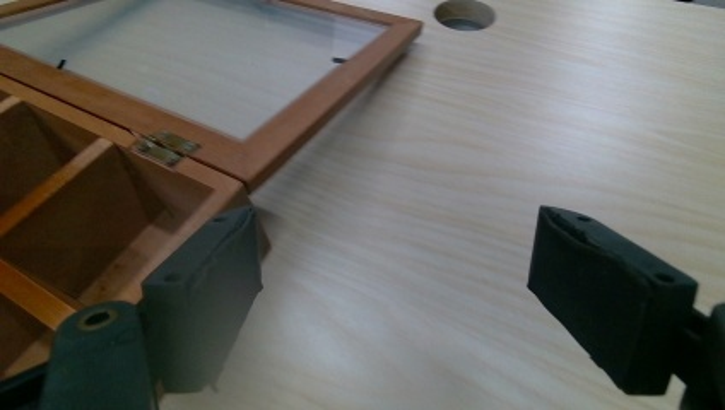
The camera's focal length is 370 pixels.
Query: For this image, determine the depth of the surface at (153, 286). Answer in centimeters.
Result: about 6.4 centimeters
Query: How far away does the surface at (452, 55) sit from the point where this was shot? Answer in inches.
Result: about 10.5 inches
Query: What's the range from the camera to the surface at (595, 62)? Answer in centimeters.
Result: about 25.9 centimeters
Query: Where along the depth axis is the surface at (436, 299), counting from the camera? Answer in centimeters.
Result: about 16.5 centimeters
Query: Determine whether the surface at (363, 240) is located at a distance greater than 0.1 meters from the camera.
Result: yes
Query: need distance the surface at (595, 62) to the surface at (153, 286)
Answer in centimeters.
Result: about 30.1 centimeters
